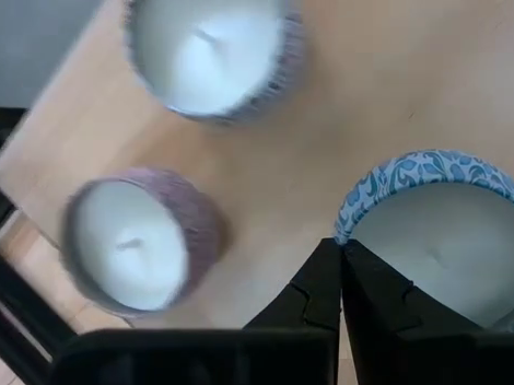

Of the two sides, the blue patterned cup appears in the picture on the right.
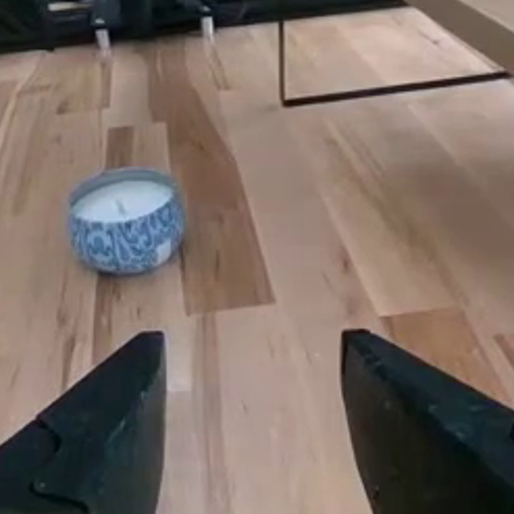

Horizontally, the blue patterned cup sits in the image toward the left.
